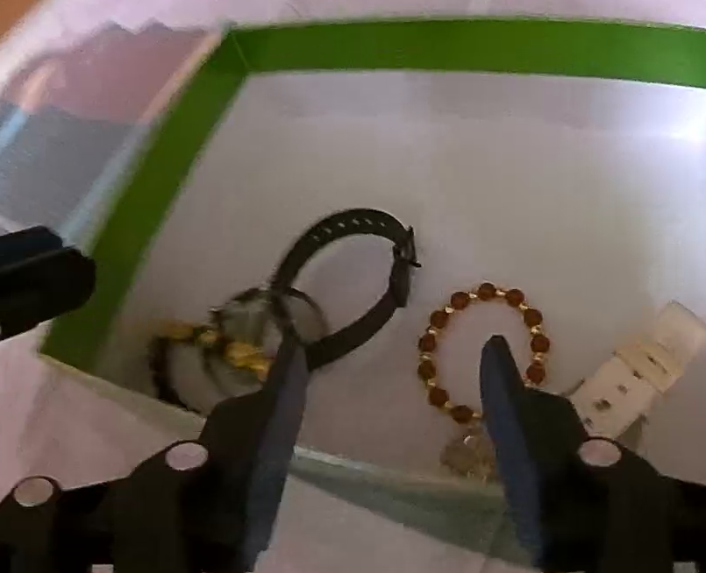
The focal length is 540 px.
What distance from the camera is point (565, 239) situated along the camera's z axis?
231mm

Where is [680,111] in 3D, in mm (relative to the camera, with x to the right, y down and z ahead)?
(163, -84, 224)

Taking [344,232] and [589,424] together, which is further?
[344,232]

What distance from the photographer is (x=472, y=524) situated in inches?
7.24

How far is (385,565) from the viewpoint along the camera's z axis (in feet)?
0.60

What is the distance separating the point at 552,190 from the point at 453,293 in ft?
0.24

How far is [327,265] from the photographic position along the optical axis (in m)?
0.26

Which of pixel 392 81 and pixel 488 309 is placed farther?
pixel 392 81

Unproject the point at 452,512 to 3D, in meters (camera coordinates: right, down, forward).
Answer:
(0.036, 0.086, 0.188)

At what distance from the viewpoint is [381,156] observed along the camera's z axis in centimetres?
28.3

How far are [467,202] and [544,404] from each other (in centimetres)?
17.6

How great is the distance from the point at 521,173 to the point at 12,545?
25.3 centimetres

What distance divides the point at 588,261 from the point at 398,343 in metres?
0.09

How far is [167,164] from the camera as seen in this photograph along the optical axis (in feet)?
0.81

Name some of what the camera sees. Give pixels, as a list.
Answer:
- bracelets (481, 348)

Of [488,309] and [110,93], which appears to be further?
[110,93]

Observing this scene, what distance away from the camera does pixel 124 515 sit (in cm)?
6.8

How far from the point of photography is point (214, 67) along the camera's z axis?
264 millimetres
